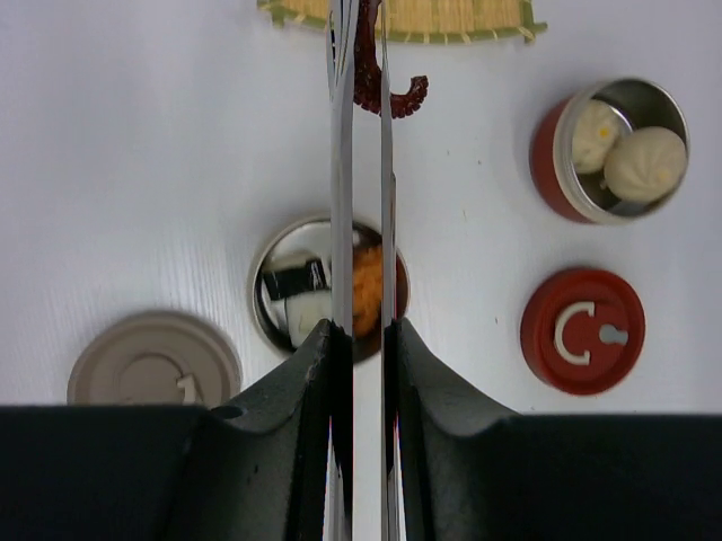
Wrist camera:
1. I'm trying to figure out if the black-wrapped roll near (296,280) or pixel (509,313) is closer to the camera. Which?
the black-wrapped roll near (296,280)
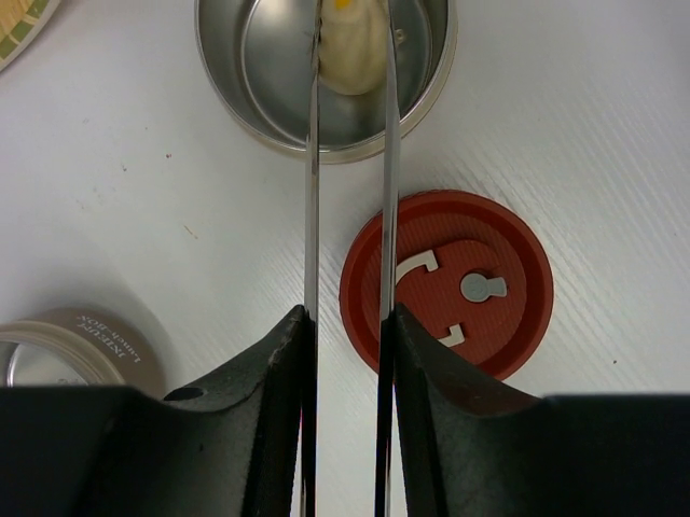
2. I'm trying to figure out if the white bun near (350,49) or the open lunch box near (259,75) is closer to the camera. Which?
the white bun
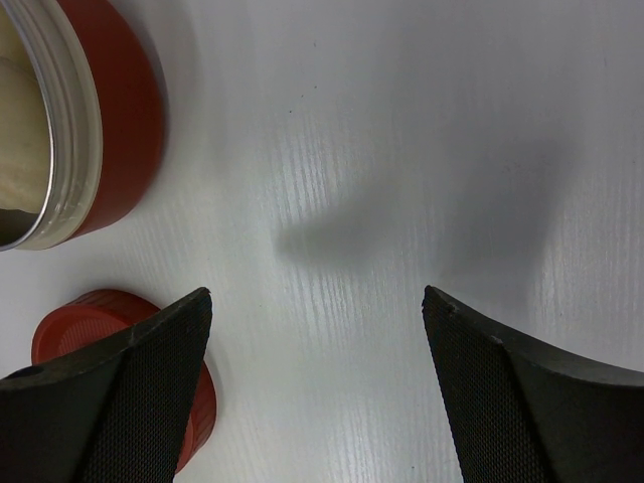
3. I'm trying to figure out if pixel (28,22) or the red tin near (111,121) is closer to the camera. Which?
pixel (28,22)
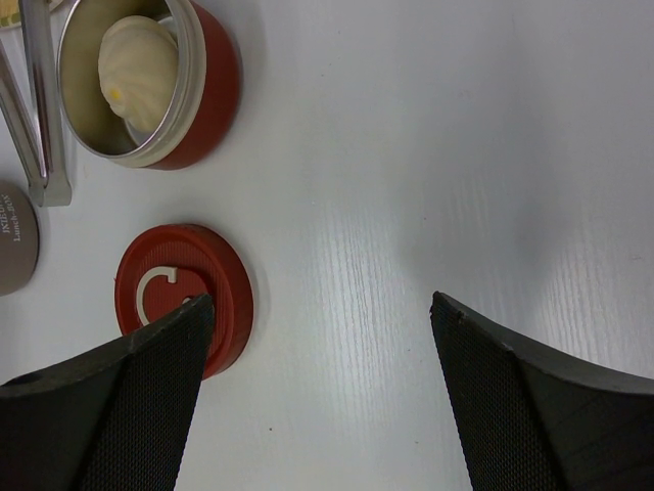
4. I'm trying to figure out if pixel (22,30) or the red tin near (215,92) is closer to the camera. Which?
the red tin near (215,92)
